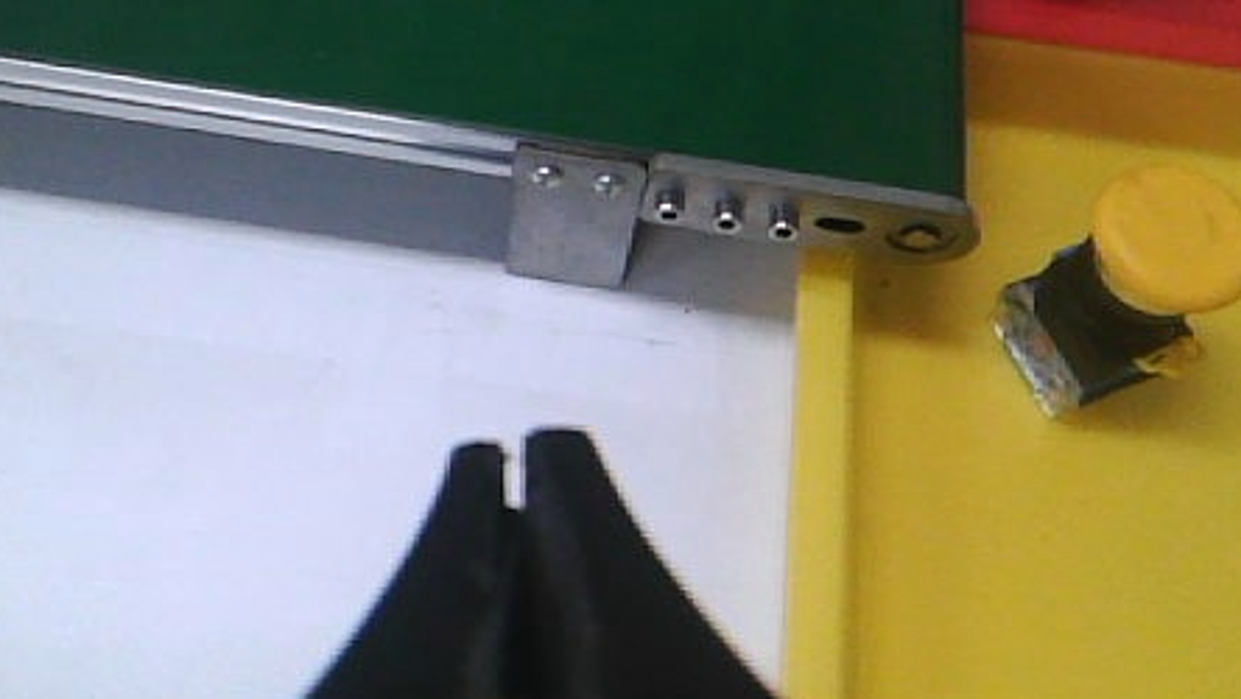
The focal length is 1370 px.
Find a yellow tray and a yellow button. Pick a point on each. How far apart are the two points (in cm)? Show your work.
Yellow tray: at (1108, 633), depth ≈ 34.9 cm
Yellow button: at (1175, 236), depth ≈ 32.5 cm
Offset in the image plane ≈ 10.1 cm
Depth offset = 34.9 - 32.5 = 2.4 cm
Distance = √(offset in the image plane² + depth offset²) = √(10.1² + 2.4²) = 10.4 cm
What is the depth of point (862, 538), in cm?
36.0
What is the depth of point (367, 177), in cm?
41.2
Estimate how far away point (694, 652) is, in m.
0.080
